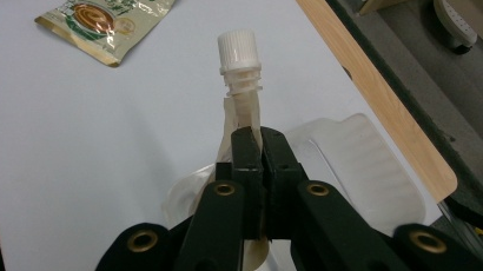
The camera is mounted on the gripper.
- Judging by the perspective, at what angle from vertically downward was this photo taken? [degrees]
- 25°.
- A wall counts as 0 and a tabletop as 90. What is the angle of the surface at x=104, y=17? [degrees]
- 82°.
